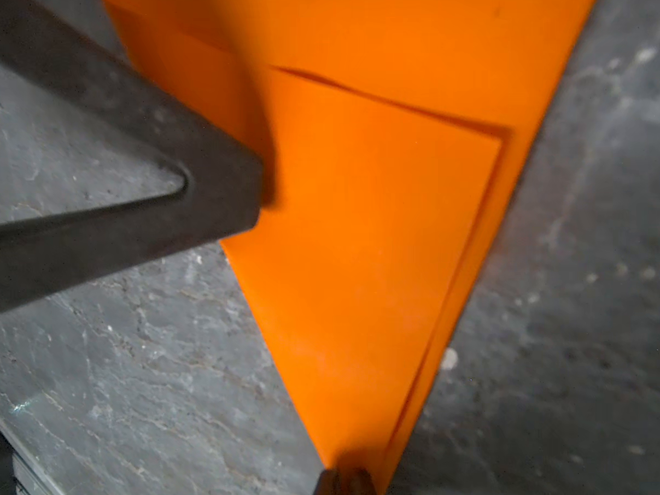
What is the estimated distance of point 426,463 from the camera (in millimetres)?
80

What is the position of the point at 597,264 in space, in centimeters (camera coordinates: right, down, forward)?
(4.3, 0.3, 5.7)

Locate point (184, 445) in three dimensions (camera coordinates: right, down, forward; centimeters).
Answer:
(-5.2, 6.7, 13.0)

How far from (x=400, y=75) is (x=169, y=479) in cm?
15.5

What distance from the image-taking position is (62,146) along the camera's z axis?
12.7 cm

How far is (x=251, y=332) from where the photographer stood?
0.100 metres

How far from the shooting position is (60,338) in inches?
6.33

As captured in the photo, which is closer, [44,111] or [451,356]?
[451,356]

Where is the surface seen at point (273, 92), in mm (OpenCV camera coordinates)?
(-11, -29, 78)

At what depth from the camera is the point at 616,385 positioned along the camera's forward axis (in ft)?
0.191

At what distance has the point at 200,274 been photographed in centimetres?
10.6

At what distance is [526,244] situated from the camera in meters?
0.062

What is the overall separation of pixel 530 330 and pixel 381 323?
2.8 cm

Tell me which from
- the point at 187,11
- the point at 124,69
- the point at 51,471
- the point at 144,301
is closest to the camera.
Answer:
the point at 124,69

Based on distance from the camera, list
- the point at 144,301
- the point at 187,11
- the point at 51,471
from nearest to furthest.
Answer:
the point at 187,11 < the point at 144,301 < the point at 51,471

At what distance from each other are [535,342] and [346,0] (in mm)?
65

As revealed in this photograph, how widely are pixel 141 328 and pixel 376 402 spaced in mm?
88

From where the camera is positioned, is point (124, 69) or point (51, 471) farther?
point (51, 471)

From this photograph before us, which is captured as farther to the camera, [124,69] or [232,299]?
[232,299]

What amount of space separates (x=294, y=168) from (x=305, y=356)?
42 mm

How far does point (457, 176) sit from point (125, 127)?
0.185ft

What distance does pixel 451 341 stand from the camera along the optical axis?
0.072 meters

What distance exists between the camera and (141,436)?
5.66 inches
